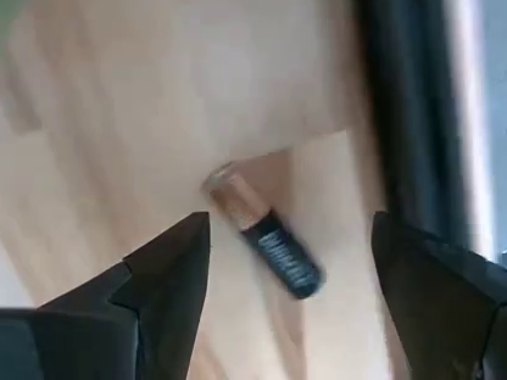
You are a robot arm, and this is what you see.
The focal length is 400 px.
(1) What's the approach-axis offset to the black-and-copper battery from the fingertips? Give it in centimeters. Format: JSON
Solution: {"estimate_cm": 2.7}
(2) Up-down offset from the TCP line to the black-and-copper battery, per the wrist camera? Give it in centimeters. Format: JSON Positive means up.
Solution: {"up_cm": -2.0}
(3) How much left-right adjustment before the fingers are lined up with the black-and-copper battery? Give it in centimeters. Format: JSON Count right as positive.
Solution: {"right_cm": -0.5}
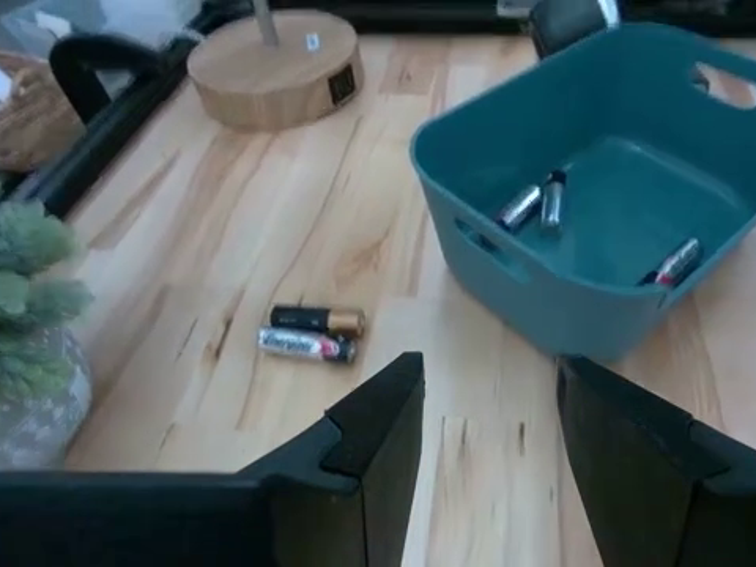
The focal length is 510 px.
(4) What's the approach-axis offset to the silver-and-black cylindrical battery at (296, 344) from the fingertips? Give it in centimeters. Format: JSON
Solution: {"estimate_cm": 13.5}
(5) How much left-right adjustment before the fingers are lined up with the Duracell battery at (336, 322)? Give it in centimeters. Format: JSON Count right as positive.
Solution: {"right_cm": -6.8}
